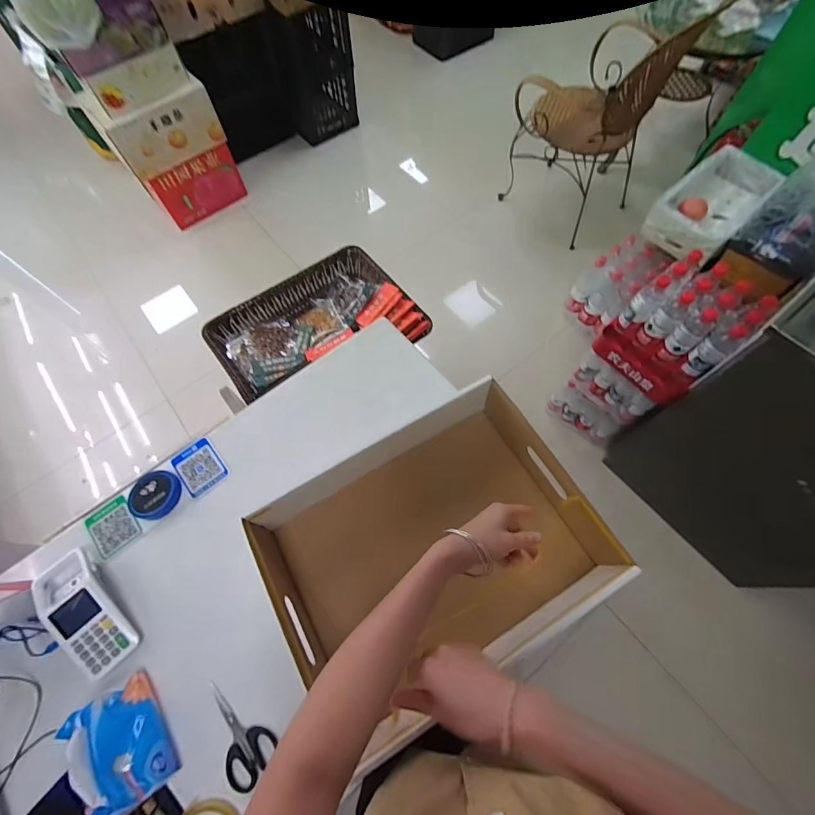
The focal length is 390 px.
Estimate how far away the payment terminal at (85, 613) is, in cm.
55.9
